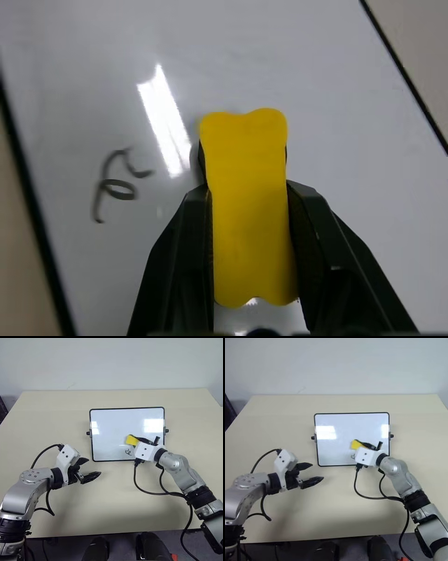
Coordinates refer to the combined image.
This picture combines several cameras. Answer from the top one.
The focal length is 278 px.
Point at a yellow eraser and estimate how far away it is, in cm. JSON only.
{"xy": [246, 204], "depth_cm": 8.7}
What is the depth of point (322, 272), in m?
0.06
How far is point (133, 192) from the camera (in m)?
0.11
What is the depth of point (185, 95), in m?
0.12
